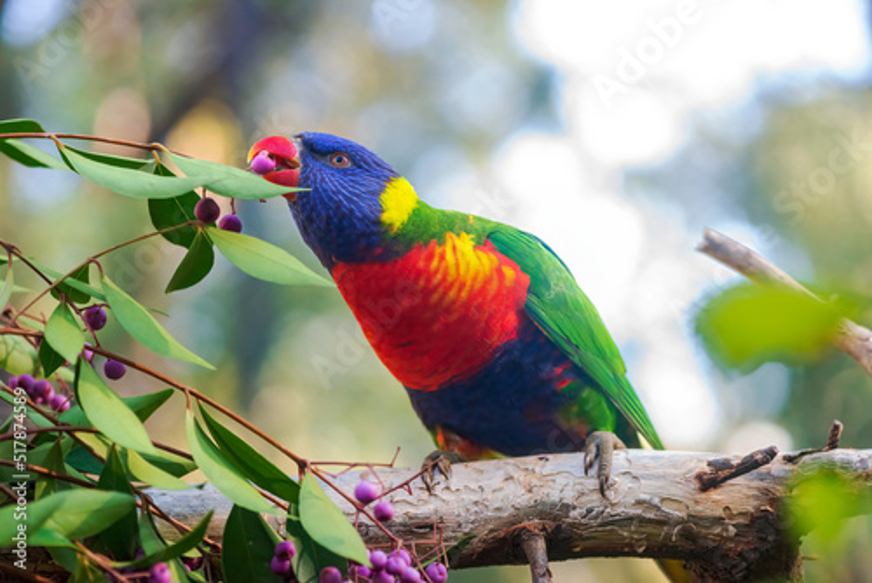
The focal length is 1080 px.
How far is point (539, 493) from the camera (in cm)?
40.0
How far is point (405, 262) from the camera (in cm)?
43.6
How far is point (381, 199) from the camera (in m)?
0.44
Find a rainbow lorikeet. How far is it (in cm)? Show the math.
Pixel: (459, 311)
Opposite edges: (260, 140), (661, 447)
Size in pixels = √((661 − 260)² + (447 − 140)²) = 505 px
Physical size ≈ 21.0 cm
Distance = focal length × physical size / size in pixels = 1080 × 21.0 / 505 = 44.9 cm
